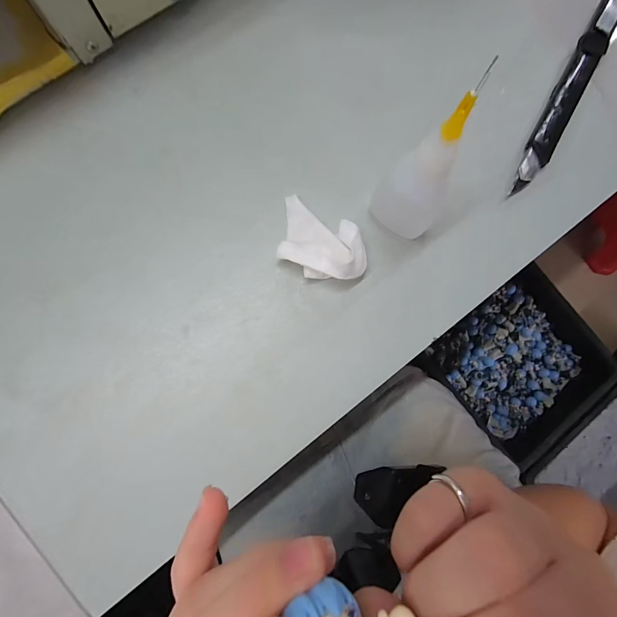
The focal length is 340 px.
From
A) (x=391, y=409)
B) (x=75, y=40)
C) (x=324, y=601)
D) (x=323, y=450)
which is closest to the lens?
(x=324, y=601)

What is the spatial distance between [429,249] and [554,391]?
0.935 m

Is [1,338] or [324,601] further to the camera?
[1,338]

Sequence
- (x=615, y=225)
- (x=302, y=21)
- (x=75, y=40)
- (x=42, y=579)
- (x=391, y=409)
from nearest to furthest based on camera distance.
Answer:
(x=42, y=579) → (x=75, y=40) → (x=302, y=21) → (x=391, y=409) → (x=615, y=225)

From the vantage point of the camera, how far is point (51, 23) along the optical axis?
0.178 meters

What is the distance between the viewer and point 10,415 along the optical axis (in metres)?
0.176

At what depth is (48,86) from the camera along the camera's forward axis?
0.197m

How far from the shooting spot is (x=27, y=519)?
6.54 inches

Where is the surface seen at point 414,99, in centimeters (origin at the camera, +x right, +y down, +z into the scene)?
(6.4, -12.1, 20.5)

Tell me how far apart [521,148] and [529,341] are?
857 mm

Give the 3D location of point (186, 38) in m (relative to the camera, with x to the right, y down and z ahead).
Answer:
(-0.066, -0.150, 0.208)

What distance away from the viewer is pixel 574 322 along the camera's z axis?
0.860 meters

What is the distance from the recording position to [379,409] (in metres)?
0.340

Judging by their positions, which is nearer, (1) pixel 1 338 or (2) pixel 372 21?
(1) pixel 1 338

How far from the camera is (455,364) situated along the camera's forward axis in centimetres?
85.4

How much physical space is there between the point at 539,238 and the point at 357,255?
11.4 centimetres

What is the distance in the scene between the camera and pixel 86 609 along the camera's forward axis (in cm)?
15.8

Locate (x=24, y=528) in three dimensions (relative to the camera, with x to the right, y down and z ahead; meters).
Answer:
(-0.135, 0.106, 0.165)

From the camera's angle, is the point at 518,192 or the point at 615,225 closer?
the point at 518,192

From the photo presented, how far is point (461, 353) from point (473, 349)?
35mm

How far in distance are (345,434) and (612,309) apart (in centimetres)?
121.5

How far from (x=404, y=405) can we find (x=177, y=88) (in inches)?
12.79

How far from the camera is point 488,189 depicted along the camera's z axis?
0.196 meters
